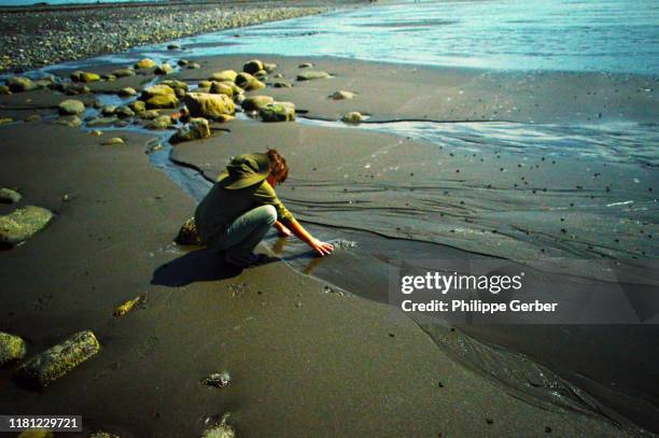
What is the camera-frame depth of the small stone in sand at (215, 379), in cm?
316.2
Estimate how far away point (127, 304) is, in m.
4.094
